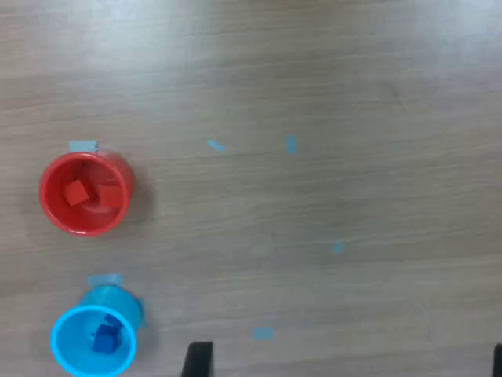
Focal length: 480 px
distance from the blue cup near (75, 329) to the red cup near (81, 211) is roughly 157 mm
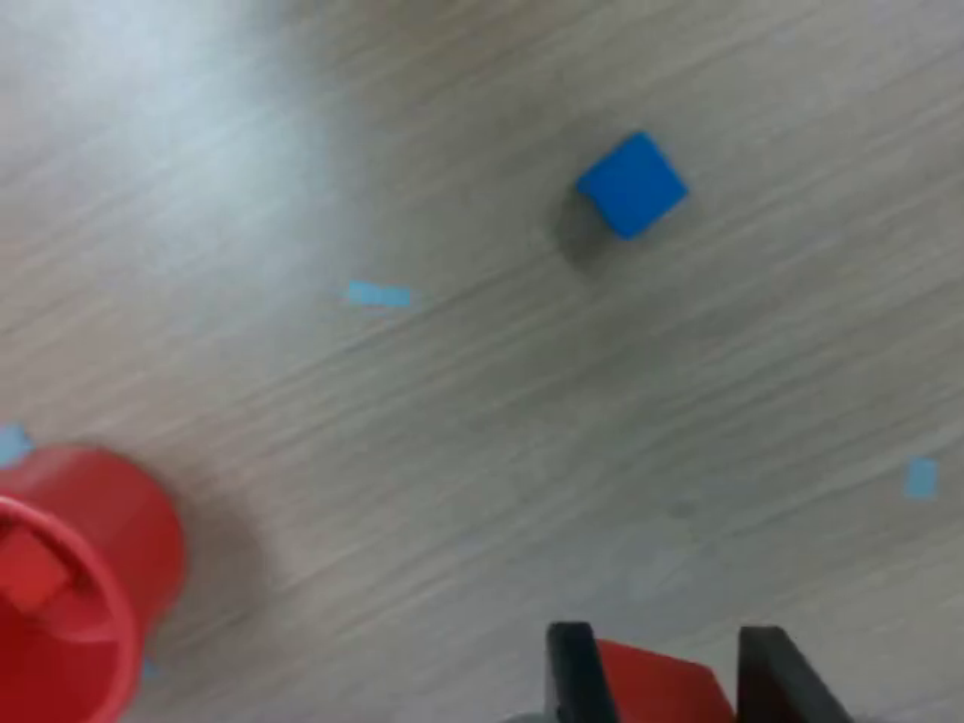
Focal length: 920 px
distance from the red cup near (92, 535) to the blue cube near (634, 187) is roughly 201 mm
